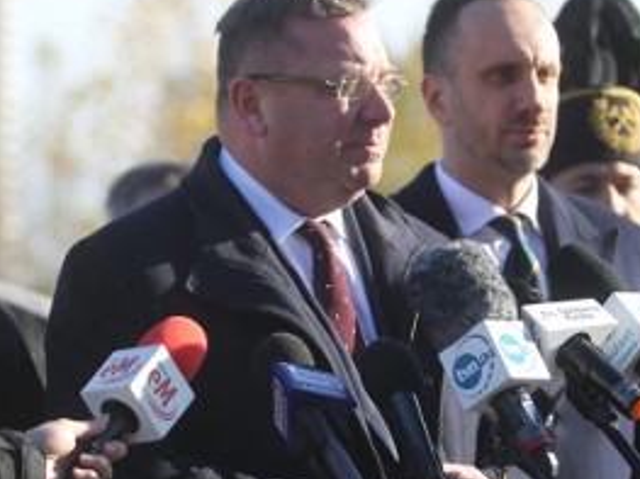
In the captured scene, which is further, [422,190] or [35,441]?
[422,190]

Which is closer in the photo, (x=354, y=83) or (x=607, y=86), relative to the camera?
(x=354, y=83)

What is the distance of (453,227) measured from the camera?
12511 mm

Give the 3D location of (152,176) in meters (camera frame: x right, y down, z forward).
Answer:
(-0.80, -0.30, 20.10)

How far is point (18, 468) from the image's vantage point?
8628mm

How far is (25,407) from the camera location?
1113cm

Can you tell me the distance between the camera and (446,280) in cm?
947

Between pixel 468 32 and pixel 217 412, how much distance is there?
294cm

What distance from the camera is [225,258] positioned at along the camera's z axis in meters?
10.4

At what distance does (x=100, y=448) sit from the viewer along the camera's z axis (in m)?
8.91

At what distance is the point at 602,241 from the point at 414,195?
0.68 metres

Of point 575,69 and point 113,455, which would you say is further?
point 575,69

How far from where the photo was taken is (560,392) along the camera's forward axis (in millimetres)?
10405

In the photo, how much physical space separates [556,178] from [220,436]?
14.4 feet

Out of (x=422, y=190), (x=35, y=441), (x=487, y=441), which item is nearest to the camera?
(x=35, y=441)

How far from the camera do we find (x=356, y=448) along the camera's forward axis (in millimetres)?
9815

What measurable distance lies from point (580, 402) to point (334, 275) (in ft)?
6.59

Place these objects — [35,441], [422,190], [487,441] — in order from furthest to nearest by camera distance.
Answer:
1. [422,190]
2. [487,441]
3. [35,441]

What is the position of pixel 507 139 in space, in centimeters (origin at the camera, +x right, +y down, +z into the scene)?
(55, -29, 1252)

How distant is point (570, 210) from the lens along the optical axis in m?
12.6

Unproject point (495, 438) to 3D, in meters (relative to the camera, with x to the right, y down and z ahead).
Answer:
(0.37, 0.42, 8.90)

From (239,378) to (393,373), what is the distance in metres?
1.80

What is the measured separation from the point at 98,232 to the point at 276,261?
1.53ft
